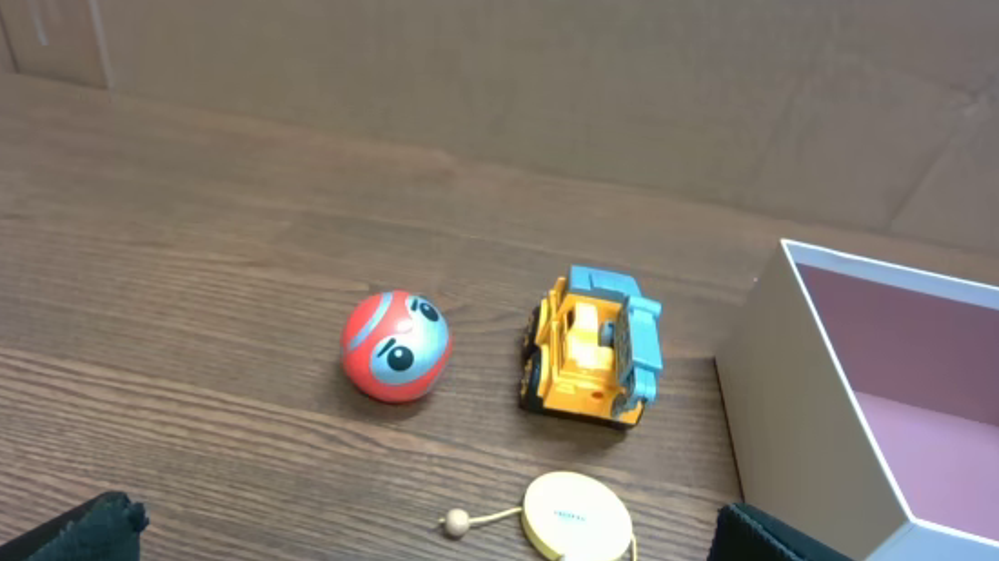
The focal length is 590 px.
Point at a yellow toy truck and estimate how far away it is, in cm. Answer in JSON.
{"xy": [591, 376], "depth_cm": 29.1}
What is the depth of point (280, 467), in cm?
28.4
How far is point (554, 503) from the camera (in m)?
0.277
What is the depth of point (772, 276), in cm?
33.0
